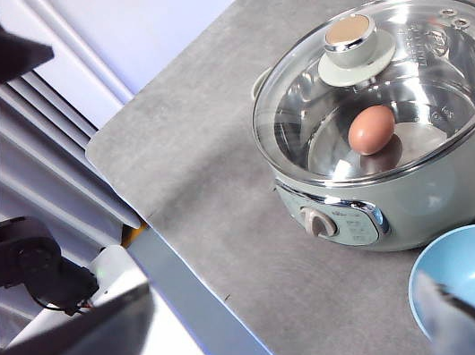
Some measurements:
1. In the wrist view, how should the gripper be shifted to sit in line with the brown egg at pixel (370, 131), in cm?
right by 8.4 cm; up by 0.0 cm
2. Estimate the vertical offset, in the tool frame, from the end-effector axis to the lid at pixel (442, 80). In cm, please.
up by 4.8 cm
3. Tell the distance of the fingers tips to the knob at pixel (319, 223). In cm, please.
24.6 cm
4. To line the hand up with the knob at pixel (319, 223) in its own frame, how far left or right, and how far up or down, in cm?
right by 2.9 cm; down by 7.4 cm
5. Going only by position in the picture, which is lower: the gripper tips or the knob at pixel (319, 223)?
the gripper tips
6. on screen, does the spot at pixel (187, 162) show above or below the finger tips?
above
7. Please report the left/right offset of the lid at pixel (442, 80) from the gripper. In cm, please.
right by 16.2 cm
